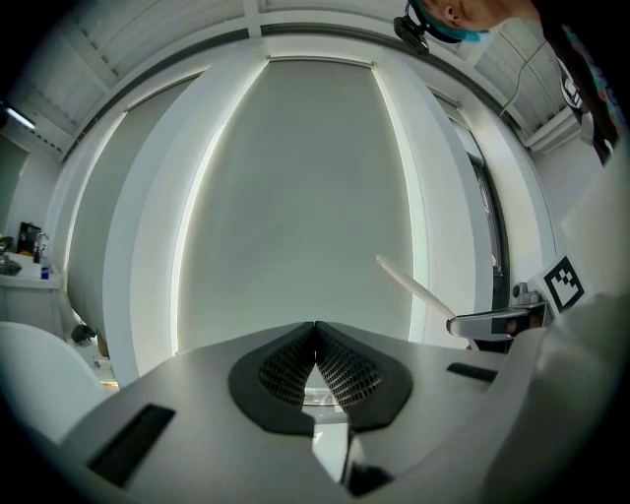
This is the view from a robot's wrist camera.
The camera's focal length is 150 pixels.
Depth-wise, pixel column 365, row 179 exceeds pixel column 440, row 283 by 0.132m.
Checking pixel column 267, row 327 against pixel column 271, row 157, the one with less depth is pixel column 267, row 327.
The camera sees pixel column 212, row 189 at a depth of 0.462m.
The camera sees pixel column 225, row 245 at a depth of 0.435m.
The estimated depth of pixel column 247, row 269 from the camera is 0.428m.
